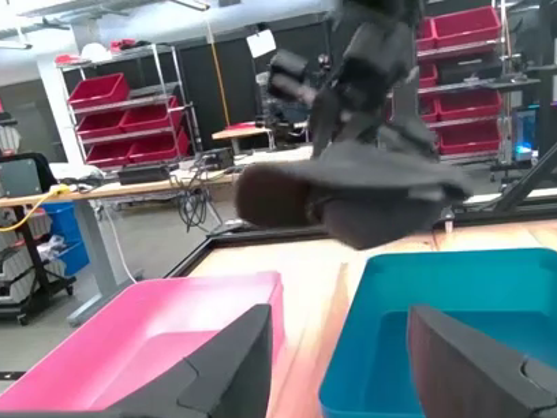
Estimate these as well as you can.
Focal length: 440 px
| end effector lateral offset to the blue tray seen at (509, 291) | 20.7 centimetres to the right |
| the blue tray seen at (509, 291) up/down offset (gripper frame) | 14.4 centimetres down |
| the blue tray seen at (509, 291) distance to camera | 46.4 centimetres |
